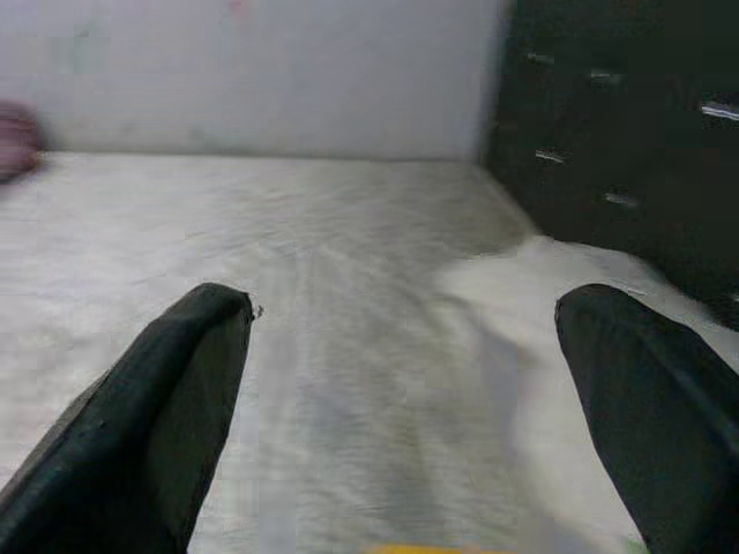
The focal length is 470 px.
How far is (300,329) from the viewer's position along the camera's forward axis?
72.0 centimetres

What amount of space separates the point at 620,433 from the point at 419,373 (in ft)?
1.93

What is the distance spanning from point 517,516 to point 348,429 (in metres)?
0.21

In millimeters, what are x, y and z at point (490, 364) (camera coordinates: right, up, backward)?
(139, -104, -542)

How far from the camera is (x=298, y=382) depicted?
0.63 meters

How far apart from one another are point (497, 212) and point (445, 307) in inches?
19.74

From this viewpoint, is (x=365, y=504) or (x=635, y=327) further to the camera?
(x=365, y=504)

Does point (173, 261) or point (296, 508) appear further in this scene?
point (173, 261)

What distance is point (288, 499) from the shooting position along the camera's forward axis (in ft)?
1.61

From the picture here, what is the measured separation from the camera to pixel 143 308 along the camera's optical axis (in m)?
0.75

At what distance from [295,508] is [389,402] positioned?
0.588 feet

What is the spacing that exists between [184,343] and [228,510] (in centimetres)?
48.0

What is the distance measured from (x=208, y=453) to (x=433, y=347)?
25.15 inches

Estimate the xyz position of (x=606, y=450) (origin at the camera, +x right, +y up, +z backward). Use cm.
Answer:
(4.4, -3.3, -8.7)

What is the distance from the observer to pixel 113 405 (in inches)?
2.36

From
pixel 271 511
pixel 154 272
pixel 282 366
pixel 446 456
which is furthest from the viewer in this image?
pixel 154 272

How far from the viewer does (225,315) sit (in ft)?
0.28

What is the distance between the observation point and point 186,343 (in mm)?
71

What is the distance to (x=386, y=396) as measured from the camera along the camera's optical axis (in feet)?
2.03

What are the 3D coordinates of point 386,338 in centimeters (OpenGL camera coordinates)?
(2.5, -9.8, -71.4)

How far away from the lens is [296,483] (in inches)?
19.96

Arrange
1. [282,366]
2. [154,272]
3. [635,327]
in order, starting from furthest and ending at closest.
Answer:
[154,272], [282,366], [635,327]
